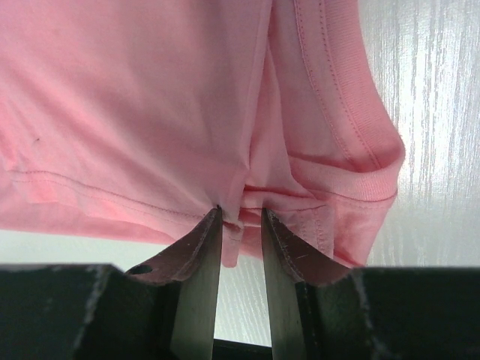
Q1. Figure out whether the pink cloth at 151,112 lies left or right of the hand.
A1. Left.

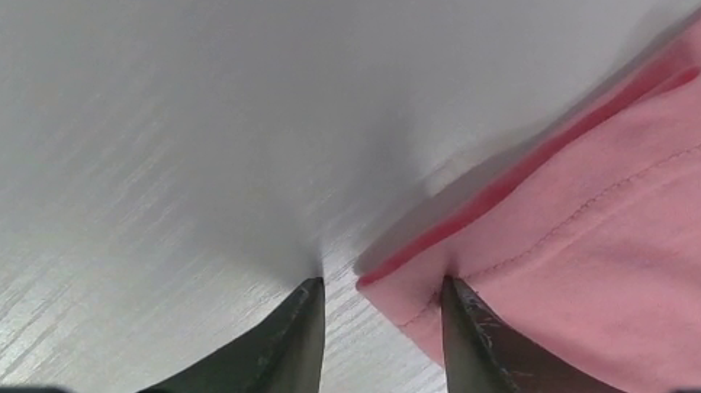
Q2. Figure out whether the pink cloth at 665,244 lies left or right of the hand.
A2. Right.

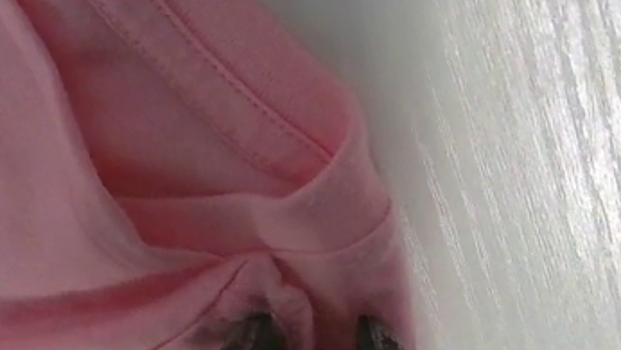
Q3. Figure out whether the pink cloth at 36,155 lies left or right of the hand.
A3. Left.

